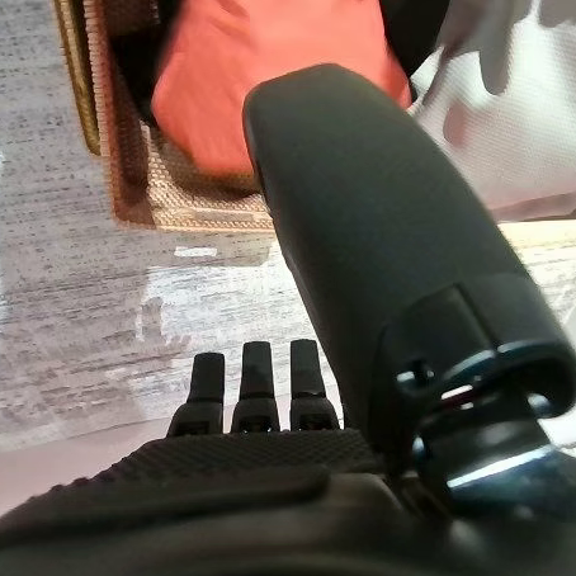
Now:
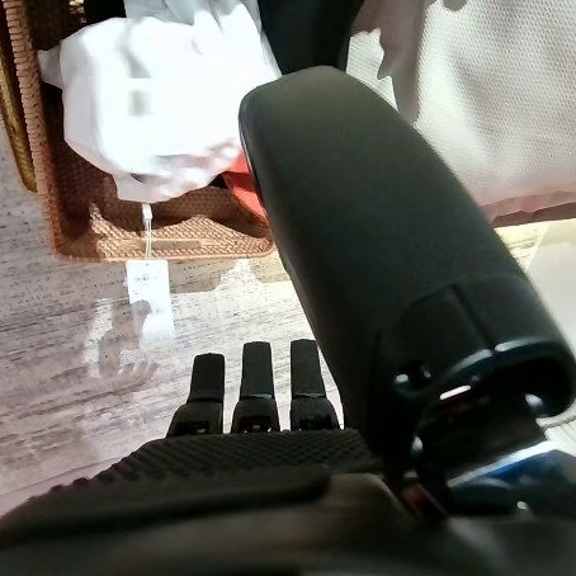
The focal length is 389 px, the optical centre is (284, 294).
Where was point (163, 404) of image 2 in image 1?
hidden
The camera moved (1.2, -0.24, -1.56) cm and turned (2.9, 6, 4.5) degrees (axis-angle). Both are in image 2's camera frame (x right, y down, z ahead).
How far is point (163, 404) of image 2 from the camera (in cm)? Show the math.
In image 1: hidden, so can't triangulate
Estimated depth ≈ 88.9 cm
